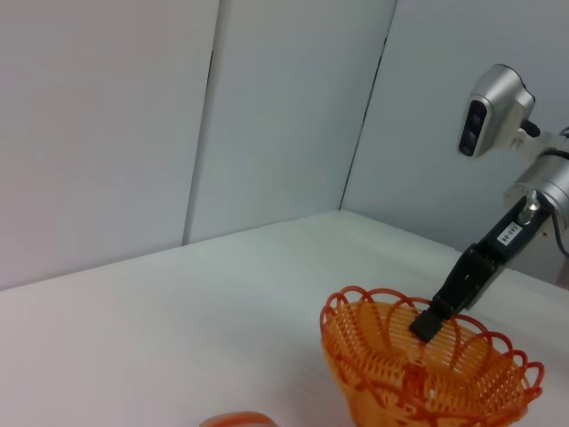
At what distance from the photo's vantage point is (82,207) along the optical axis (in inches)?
18.64

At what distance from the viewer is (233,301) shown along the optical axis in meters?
0.51

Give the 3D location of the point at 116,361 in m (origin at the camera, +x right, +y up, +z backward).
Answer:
(-0.113, -0.102, -0.381)

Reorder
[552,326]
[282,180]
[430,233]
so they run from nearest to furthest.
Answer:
[552,326] → [282,180] → [430,233]

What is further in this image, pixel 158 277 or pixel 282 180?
pixel 282 180

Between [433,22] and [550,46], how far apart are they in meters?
0.16

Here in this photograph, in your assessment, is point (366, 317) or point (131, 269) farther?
point (131, 269)

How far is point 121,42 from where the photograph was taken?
1.450 feet

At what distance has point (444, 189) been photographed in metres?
0.85

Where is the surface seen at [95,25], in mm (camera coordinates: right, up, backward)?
(-140, 146, -418)

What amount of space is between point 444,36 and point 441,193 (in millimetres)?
233

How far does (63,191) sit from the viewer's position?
45.2 centimetres

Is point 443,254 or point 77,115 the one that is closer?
point 77,115

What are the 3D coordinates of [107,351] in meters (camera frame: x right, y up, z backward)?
(-0.122, -0.097, -0.390)

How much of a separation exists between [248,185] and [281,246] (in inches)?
3.46

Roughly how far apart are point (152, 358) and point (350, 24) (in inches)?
20.44

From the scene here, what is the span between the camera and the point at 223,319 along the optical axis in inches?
18.53

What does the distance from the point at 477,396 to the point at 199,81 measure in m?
0.37

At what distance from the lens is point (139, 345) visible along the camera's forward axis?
40.6 centimetres

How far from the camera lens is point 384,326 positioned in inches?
16.12

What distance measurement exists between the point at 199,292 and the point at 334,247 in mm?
267

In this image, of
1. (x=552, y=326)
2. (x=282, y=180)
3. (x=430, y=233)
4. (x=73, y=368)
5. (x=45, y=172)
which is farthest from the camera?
(x=430, y=233)

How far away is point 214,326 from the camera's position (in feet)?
1.49
